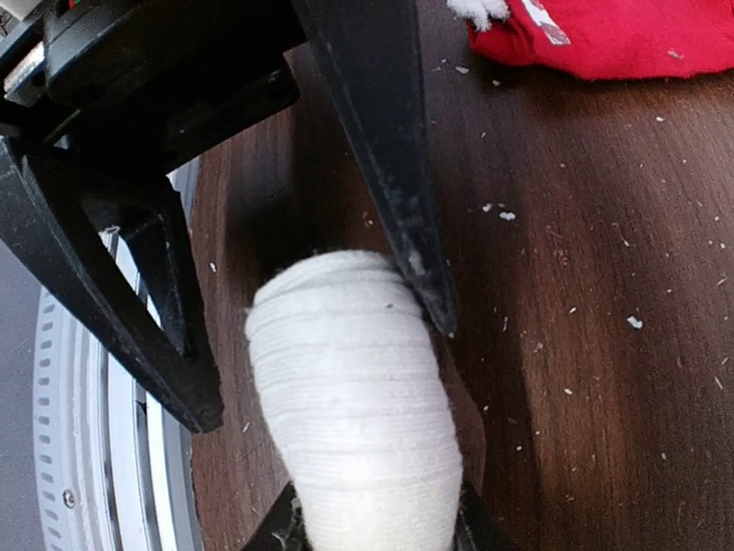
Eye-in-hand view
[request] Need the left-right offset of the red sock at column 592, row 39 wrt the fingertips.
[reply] It comes to 0.074 meters right.
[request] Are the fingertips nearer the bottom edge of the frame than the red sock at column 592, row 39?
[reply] Yes.
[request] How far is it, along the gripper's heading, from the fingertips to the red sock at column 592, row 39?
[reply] Approximately 0.064 meters.
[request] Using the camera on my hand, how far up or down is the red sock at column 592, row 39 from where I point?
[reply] 0.120 meters up relative to the gripper axis.
